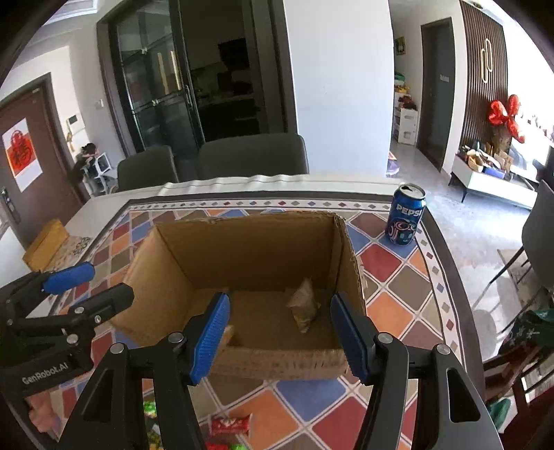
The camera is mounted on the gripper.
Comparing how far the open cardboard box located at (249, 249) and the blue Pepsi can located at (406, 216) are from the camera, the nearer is the open cardboard box.
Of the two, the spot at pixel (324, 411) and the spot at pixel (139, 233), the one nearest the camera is the spot at pixel (324, 411).
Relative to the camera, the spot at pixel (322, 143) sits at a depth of one hundred twenty-three centimetres.
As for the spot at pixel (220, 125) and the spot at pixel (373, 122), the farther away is the spot at pixel (220, 125).
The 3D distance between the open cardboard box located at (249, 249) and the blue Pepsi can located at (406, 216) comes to twenty-seven centimetres.
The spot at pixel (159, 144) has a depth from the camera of one hundred fifty-three centimetres.
